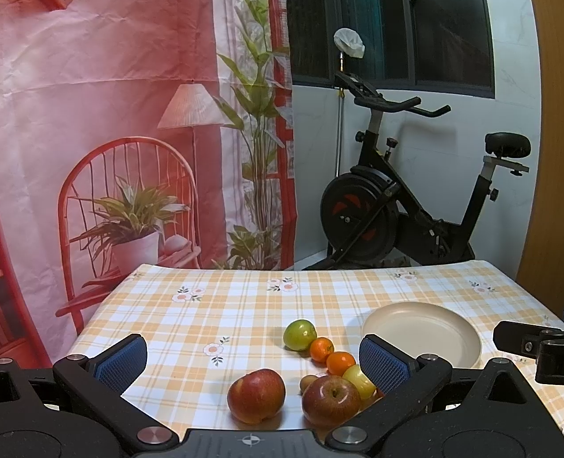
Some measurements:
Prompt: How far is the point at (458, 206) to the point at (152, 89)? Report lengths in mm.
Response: About 1431 mm.

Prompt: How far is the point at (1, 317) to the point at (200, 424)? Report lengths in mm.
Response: About 496 mm.

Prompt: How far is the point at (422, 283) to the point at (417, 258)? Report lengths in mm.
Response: About 878 mm.

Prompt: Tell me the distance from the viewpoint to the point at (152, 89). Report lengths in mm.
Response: About 708 mm.

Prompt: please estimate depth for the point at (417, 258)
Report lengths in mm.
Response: About 1458 mm.

